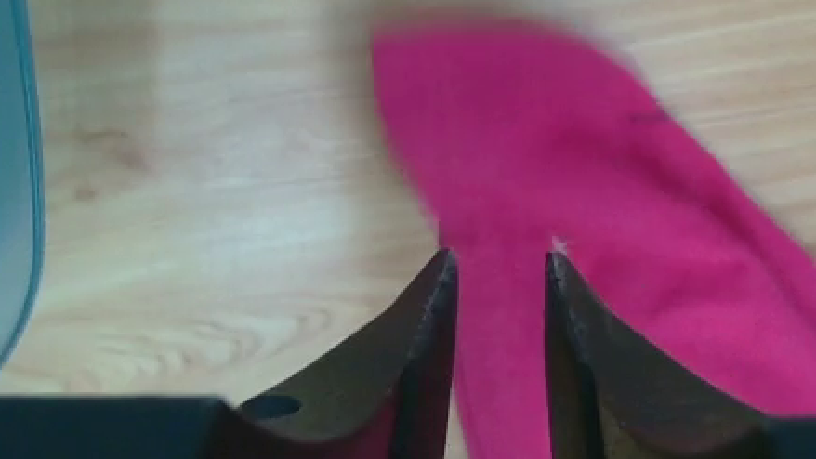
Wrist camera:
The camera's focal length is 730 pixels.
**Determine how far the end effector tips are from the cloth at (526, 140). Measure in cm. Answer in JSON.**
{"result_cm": 13.1}

